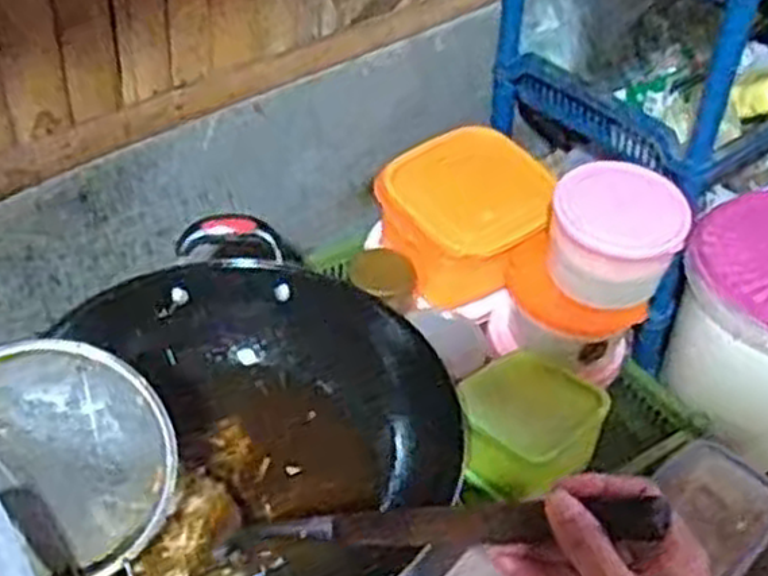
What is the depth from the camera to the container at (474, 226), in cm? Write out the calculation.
Opposite edges: (383, 246), (522, 147)
Actual span parallel to the image plane ~ 16.5 cm
Apparent span = sqrt((522 - 383)**2 + (246 - 147)**2) = 171 px
Focal length ~ 980 px
Distance from the camera = focal length * actual span / apparent span = 980 * 16.5 / 171 = 94.6 cm
